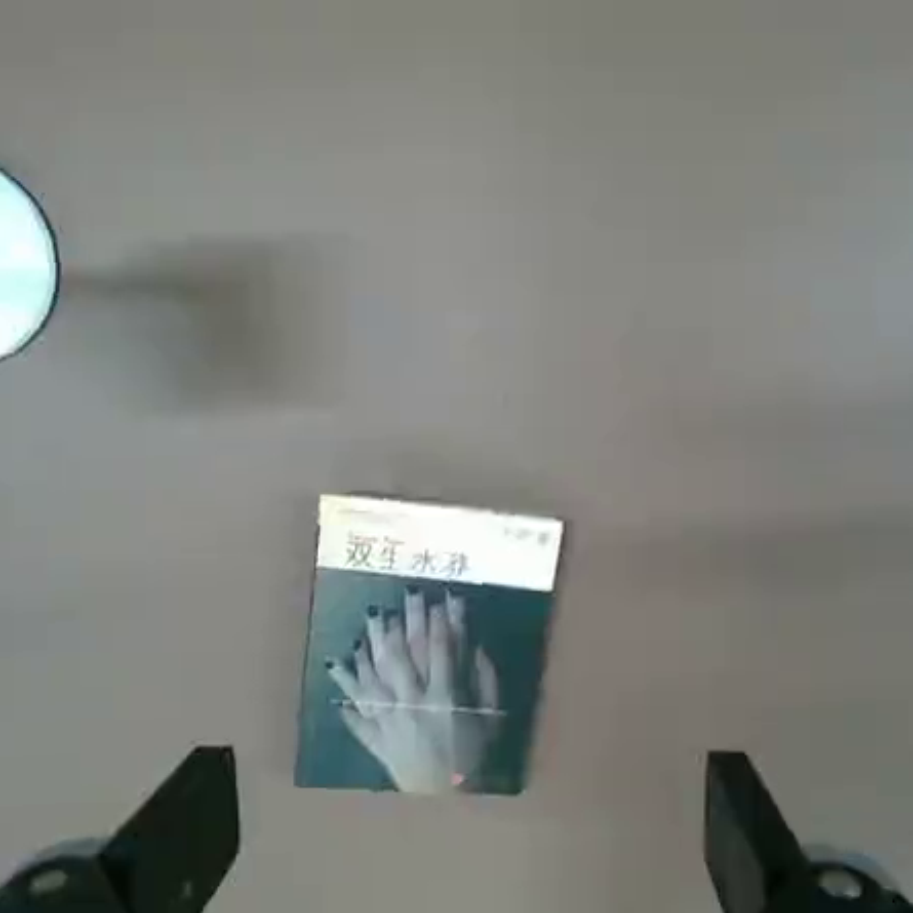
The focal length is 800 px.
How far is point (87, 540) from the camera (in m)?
0.580
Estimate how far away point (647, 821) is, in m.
0.600
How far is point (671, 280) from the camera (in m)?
0.532
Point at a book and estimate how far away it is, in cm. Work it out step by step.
Location: (429, 596)
Endpoints: (413, 793), (442, 505)
Span in the image = √((442 - 413)² + (793 - 505)²) = 289 px
Physical span ≈ 21.3 cm
Depth = focal length × physical span / span in the image = 800 × 21.3 / 289 = 59.0 cm
